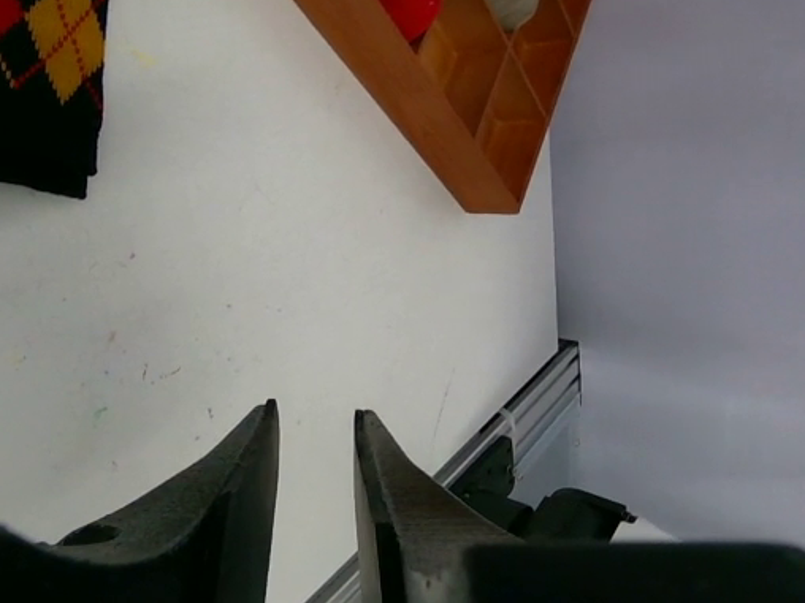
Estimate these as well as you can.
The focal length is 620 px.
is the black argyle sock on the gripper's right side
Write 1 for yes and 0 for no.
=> 0
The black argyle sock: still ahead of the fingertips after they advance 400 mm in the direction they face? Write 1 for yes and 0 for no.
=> 0
